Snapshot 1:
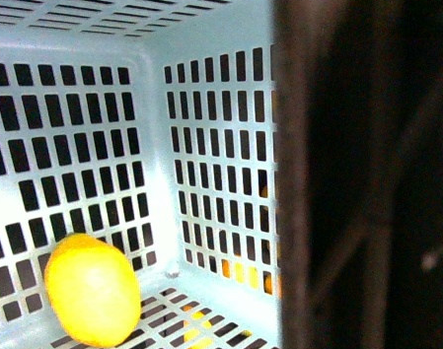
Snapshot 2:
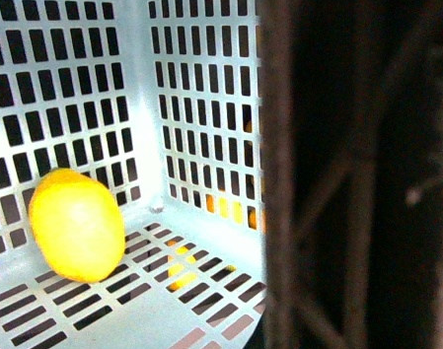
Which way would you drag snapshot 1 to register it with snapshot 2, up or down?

Up.

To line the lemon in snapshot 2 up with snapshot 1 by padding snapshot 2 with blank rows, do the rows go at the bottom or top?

Top.

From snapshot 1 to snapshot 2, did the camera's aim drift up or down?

Down.

